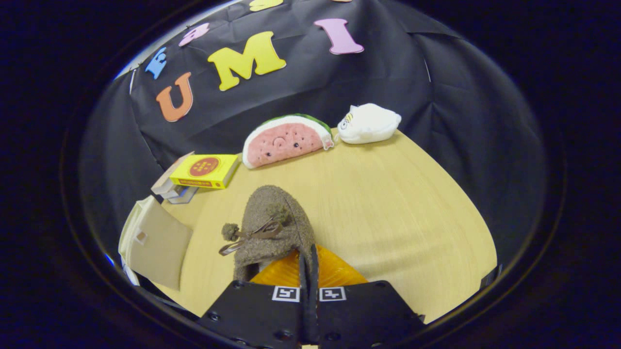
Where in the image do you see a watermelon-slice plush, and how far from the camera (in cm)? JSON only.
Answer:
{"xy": [286, 141], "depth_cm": 45.8}

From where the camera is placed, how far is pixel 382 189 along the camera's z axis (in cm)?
31.9

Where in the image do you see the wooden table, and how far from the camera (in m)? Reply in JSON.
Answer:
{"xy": [413, 218], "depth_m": 0.237}

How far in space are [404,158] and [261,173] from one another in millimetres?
445

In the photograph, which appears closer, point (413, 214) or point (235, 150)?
point (413, 214)

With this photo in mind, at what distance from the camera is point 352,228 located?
25.8cm

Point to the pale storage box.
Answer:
(155, 242)

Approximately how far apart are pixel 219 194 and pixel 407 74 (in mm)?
1046

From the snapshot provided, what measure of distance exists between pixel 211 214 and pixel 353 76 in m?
0.847

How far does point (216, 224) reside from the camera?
0.332 metres

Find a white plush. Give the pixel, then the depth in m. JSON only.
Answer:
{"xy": [368, 123], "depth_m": 0.399}

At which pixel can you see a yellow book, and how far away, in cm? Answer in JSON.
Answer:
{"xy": [205, 170], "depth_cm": 47.8}

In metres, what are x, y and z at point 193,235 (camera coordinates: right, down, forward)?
(-0.342, 0.191, 0.306)

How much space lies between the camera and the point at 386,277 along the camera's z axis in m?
0.162

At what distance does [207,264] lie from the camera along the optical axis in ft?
0.745

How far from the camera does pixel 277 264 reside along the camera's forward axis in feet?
0.329

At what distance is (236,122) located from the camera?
2.250 ft

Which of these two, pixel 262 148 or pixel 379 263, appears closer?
pixel 379 263

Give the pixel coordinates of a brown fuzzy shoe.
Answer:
[272,228]

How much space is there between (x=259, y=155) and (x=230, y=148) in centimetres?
43.2

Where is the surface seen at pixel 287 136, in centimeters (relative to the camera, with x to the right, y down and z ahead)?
(-8.3, -13.8, 45.4)

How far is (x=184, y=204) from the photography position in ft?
1.470

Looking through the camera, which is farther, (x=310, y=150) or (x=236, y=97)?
(x=236, y=97)
